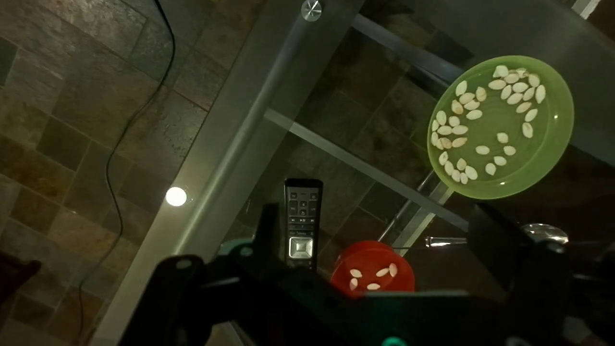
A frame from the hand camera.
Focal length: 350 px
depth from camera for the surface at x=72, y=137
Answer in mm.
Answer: The surface at x=72, y=137 sits about 1283 mm away.
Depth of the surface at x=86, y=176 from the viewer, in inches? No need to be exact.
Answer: It's 53 in away.
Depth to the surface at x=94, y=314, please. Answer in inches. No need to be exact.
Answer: 62 in.
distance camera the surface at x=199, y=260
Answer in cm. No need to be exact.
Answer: That's 11 cm.
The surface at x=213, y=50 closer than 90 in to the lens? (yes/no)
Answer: yes
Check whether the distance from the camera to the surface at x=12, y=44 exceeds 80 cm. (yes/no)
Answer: yes
